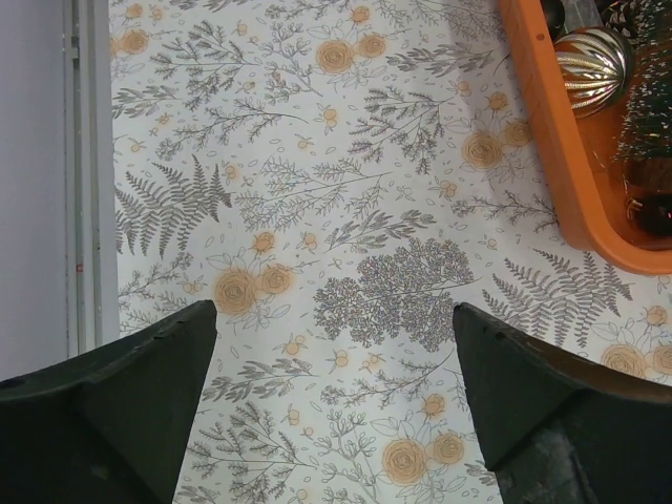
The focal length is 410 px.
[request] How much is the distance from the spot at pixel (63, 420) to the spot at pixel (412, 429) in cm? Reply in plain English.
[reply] The distance of the spot at pixel (63, 420) from the spot at pixel (412, 429) is about 34.9 centimetres.
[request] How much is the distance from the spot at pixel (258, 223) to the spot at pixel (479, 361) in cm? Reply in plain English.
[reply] The distance of the spot at pixel (258, 223) from the spot at pixel (479, 361) is about 31.7 centimetres.
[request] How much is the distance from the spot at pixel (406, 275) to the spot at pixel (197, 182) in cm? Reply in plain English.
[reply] The distance of the spot at pixel (406, 275) from the spot at pixel (197, 182) is about 23.1 centimetres.
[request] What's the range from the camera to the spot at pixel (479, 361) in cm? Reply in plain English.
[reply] The camera depth at the spot at pixel (479, 361) is 12.1 centimetres.
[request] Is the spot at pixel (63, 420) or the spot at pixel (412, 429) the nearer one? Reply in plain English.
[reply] Of the spot at pixel (412, 429) and the spot at pixel (63, 420), the one nearer the lens is the spot at pixel (63, 420).
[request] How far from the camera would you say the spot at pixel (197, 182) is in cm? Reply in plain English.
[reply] Measured from the camera, the spot at pixel (197, 182) is 41.8 centimetres away.
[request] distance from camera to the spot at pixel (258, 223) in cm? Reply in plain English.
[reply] From the viewpoint of this photo, the spot at pixel (258, 223) is 40.7 centimetres away.
